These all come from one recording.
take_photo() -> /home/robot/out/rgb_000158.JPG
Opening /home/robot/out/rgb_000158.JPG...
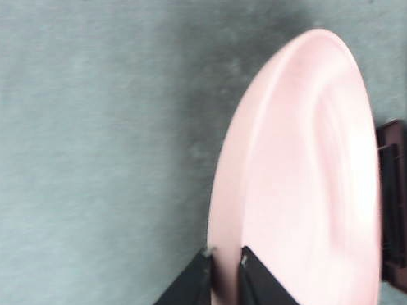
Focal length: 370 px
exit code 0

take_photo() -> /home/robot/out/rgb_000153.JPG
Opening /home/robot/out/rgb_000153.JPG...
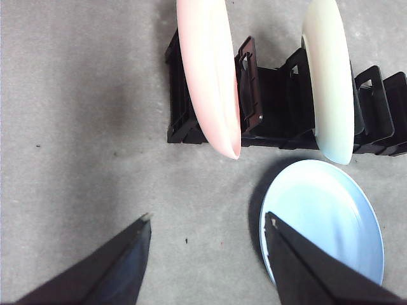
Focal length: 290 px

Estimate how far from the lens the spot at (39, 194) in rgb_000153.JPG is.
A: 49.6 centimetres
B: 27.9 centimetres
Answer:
B
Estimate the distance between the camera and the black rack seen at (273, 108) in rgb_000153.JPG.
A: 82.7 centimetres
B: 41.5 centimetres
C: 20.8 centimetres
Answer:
B
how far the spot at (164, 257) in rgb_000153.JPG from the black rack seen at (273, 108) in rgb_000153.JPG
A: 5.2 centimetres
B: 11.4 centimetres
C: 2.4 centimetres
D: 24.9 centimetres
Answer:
D
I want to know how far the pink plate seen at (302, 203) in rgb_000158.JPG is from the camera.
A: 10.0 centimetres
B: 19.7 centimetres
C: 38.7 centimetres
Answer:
B
